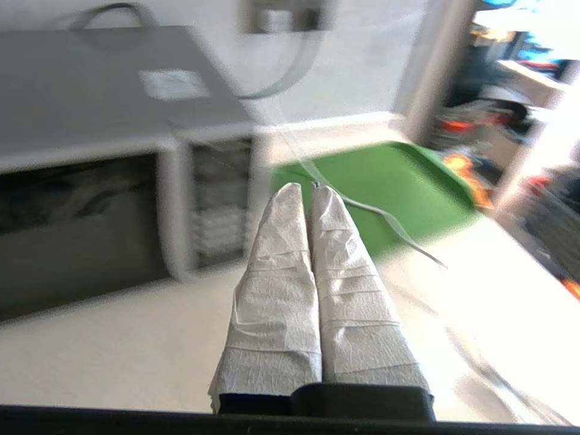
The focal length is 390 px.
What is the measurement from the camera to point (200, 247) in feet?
1.714

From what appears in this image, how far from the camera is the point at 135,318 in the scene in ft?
1.783

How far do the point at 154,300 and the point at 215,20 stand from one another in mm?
497

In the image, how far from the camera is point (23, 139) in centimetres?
34.9

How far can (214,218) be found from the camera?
49.9cm

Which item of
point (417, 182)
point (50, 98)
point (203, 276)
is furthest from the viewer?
point (417, 182)

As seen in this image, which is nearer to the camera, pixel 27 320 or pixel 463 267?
pixel 27 320

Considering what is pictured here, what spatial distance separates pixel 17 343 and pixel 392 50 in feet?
3.072

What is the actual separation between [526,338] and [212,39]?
0.740 metres

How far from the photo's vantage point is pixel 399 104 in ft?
3.529

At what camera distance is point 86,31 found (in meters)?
0.520

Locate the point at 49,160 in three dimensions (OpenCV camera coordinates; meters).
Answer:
(-0.222, -0.053, 0.344)

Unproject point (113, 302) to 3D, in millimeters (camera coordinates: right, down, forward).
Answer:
(-259, 125, 555)

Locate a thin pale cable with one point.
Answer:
[379, 212]

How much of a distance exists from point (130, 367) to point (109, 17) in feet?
1.694

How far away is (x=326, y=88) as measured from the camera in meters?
0.919

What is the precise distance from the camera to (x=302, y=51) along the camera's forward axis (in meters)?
0.819

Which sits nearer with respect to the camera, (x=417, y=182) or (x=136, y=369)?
(x=136, y=369)
